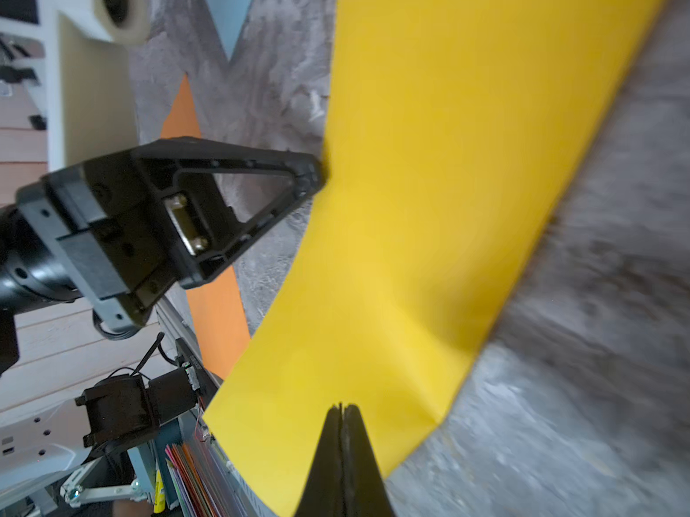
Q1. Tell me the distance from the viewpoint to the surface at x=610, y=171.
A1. 2.9 inches

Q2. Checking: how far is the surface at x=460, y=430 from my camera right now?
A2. 4.8 inches

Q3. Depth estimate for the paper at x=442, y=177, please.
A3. 4.1 inches

